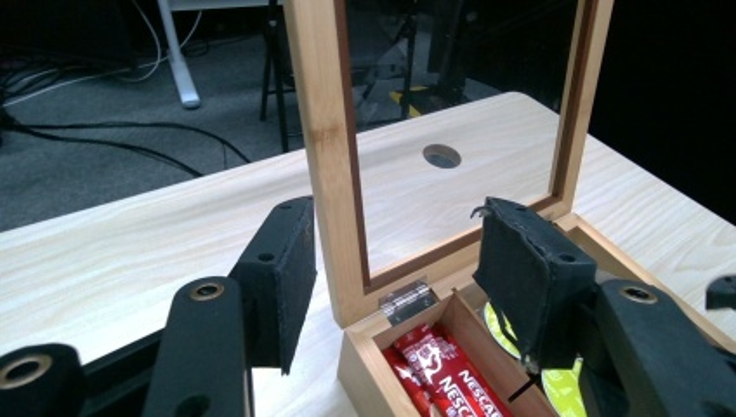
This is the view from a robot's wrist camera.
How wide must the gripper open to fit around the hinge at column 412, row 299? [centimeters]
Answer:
My estimate is 1.9 centimeters.
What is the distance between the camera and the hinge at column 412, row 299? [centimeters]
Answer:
The camera is 24.7 centimeters from the hinge at column 412, row 299.
